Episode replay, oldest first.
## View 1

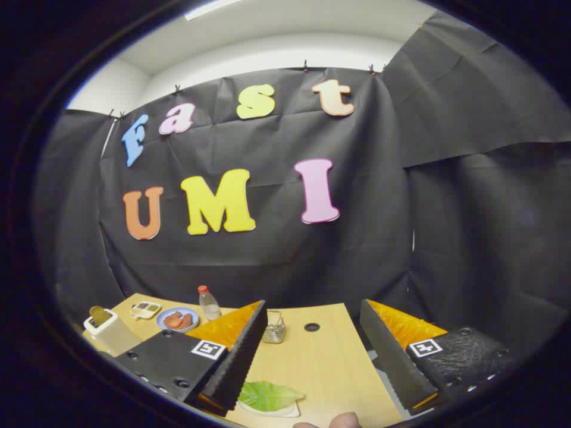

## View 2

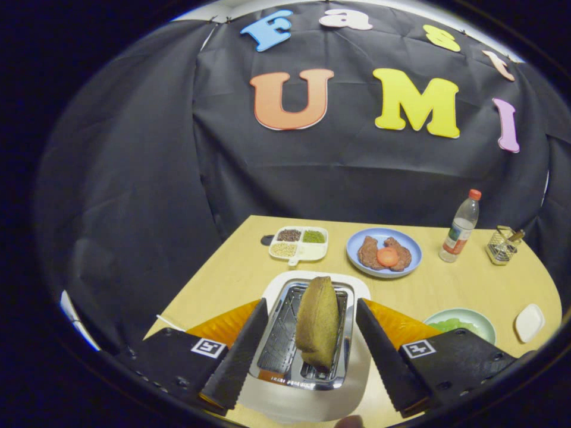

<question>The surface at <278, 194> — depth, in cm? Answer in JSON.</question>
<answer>{"estimate_cm": 75.3}</answer>
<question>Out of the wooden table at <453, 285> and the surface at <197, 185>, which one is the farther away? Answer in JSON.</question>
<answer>{"estimate": "surface at <197, 185>"}</answer>
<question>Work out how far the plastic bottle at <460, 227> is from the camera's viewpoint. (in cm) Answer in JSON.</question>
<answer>{"estimate_cm": 31.6}</answer>
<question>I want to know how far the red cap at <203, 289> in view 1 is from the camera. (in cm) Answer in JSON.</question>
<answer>{"estimate_cm": 51.3}</answer>
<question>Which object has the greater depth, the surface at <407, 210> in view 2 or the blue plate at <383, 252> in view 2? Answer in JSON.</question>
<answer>{"estimate": "surface at <407, 210> in view 2"}</answer>
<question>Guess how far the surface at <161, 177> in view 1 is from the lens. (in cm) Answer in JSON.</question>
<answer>{"estimate_cm": 83.8}</answer>
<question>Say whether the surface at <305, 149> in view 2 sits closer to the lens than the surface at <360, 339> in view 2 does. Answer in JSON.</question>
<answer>{"estimate": false}</answer>
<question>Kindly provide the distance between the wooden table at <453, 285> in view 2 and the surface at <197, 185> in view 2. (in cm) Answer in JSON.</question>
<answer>{"estimate_cm": 96.1}</answer>
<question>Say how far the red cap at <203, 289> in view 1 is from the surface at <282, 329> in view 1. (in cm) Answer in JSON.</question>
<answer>{"estimate_cm": 28.2}</answer>
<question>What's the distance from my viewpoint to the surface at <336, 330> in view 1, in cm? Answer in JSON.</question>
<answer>{"estimate_cm": 48.8}</answer>
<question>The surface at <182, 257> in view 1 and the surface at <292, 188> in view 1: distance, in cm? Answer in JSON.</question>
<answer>{"estimate_cm": 66.0}</answer>
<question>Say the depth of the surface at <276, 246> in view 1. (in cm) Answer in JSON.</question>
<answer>{"estimate_cm": 81.3}</answer>
